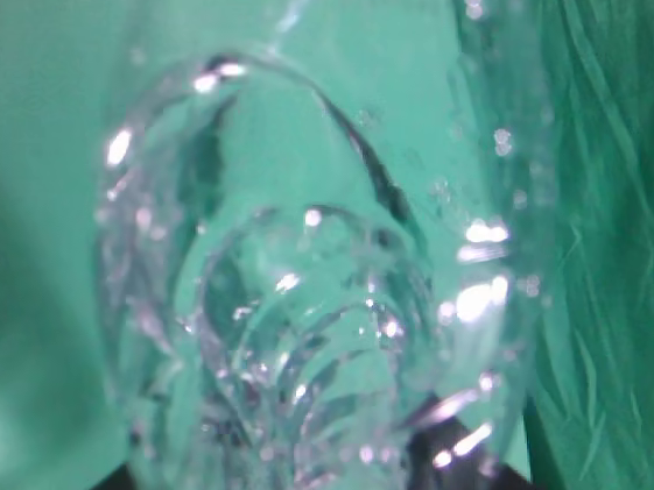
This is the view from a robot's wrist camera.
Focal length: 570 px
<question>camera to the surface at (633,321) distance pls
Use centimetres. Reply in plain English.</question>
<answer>In camera coordinates, the surface at (633,321) has a depth of 36.5 centimetres.</answer>
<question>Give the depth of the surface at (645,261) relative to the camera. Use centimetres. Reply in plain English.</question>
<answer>The surface at (645,261) appears at a camera distance of 35.7 centimetres.</answer>
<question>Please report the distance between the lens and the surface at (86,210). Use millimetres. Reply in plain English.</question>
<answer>The range from the camera to the surface at (86,210) is 187 millimetres.</answer>
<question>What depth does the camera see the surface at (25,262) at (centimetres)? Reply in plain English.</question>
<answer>From where the picture was taken, the surface at (25,262) is about 16.9 centimetres away.</answer>
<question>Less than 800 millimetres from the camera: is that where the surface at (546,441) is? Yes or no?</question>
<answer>Yes.</answer>
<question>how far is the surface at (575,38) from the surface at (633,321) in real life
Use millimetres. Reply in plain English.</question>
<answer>The surface at (575,38) lies at a distance from the surface at (633,321) of about 181 millimetres.</answer>
